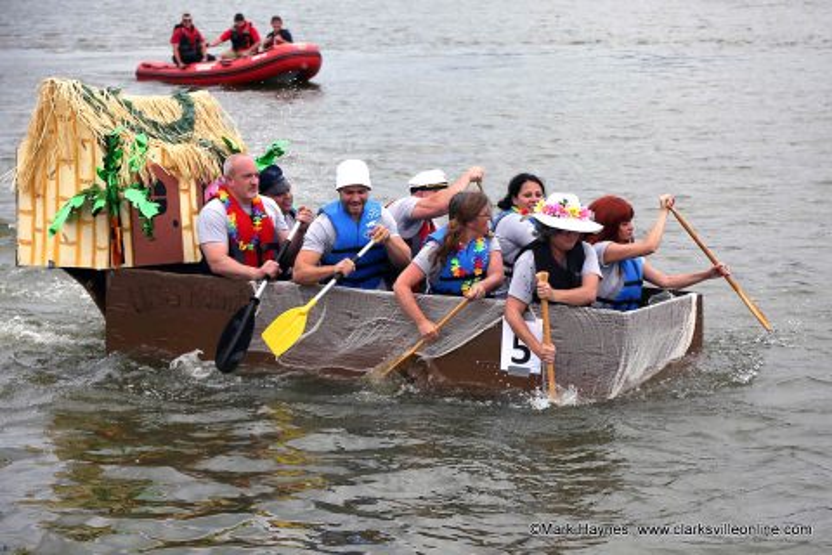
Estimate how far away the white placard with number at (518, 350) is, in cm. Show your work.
Edge pixels: (527, 320), (527, 376)
True size ≈ 33.9 cm
Size in the image = 376 - 320 = 56 px
Focal length ≈ 2650 px
Distance = focal length · true size / size in the image = 2650 · 33.9 / 56 = 1604.2 cm
